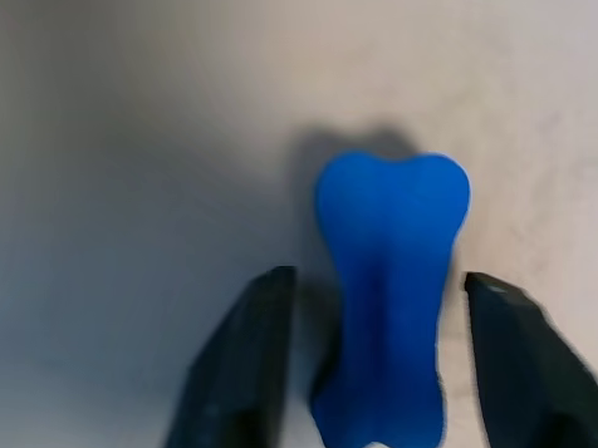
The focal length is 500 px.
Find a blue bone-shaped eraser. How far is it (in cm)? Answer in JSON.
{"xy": [390, 216], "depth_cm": 10.5}
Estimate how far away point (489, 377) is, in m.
0.101
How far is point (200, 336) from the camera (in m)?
0.116
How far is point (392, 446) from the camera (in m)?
0.113
